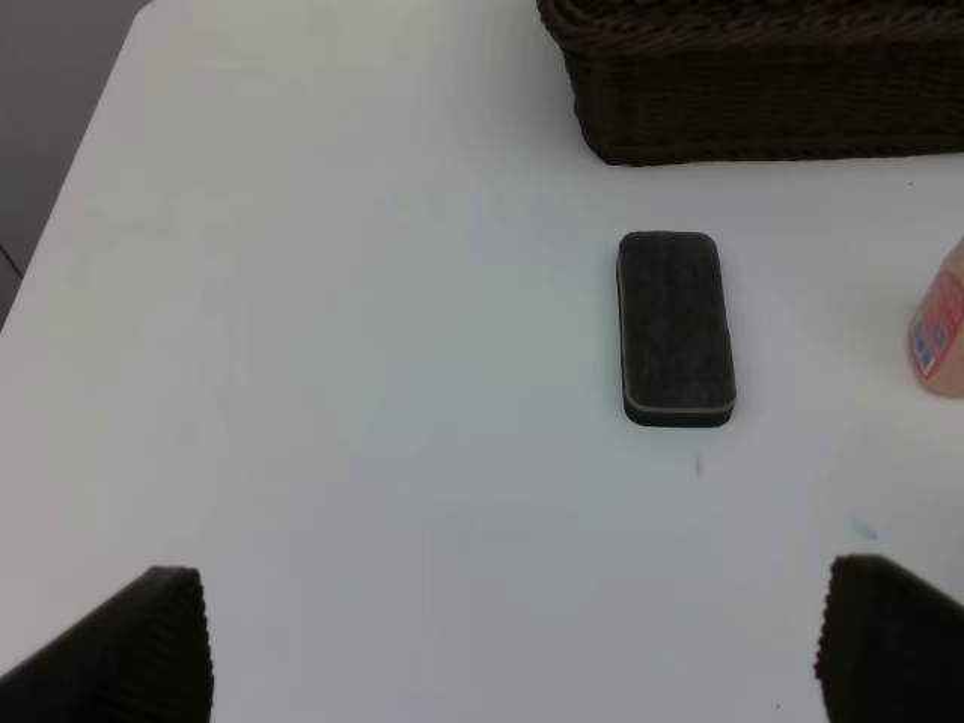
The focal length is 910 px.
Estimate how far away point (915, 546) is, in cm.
38.9
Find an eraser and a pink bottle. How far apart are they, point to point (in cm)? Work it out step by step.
Eraser: pixel (678, 327), depth ≈ 43.8 cm
Pink bottle: pixel (940, 324), depth ≈ 41.0 cm
Difference in the image plane ≈ 11.0 cm
Depth difference = 43.8 - 41.0 = 2.8 cm
Distance = sqrt(difference in the image plane^2 + depth difference^2) = sqrt(11.0^2 + 2.8^2) = 11.4 cm
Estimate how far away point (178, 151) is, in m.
0.539
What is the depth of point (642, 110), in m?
0.480
